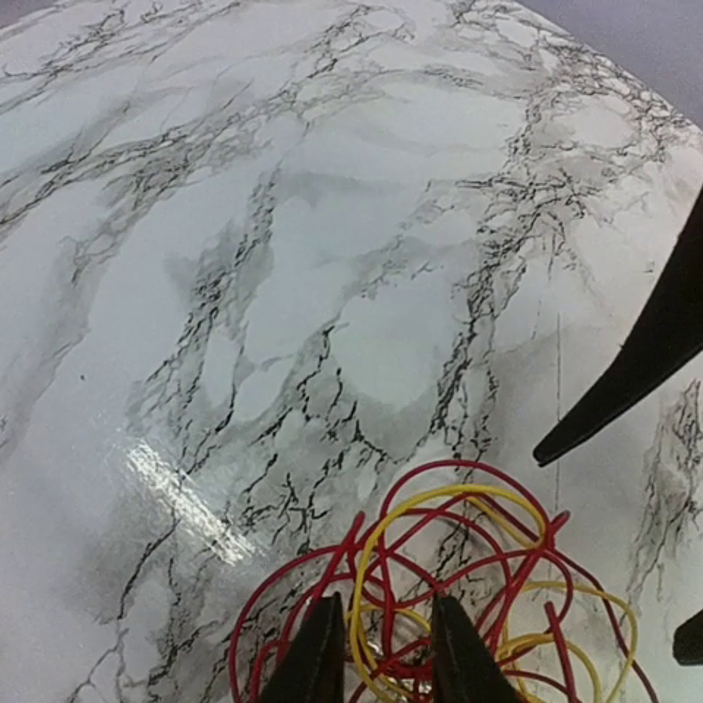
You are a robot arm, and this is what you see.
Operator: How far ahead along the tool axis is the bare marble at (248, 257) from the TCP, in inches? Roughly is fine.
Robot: About 5 in.
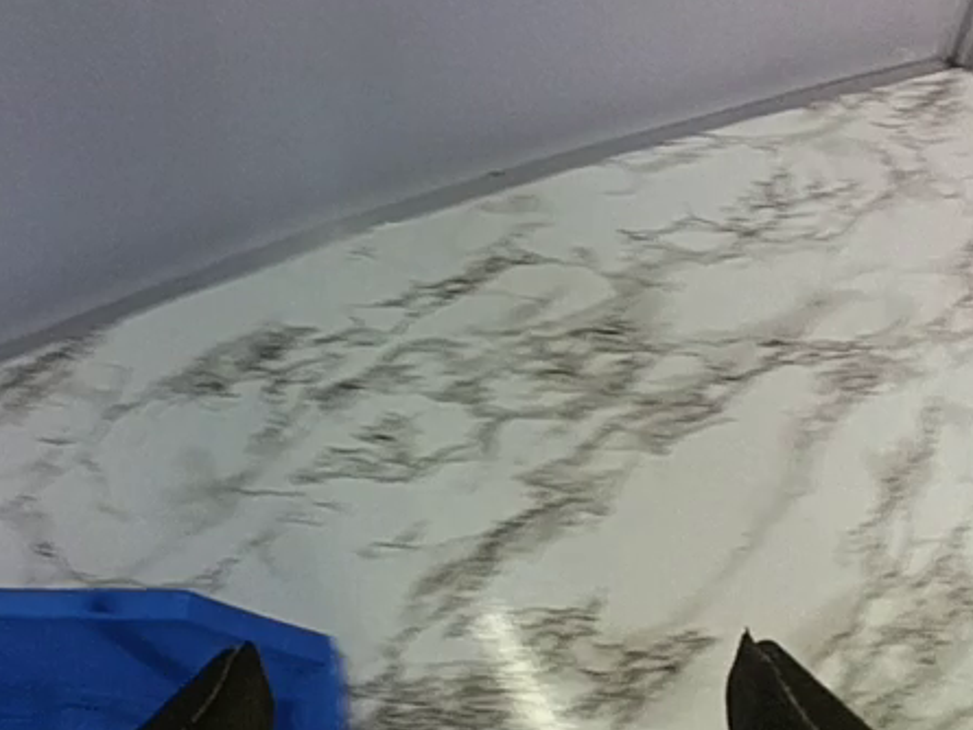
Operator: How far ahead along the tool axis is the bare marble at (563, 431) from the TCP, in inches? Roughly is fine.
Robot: About 10 in.
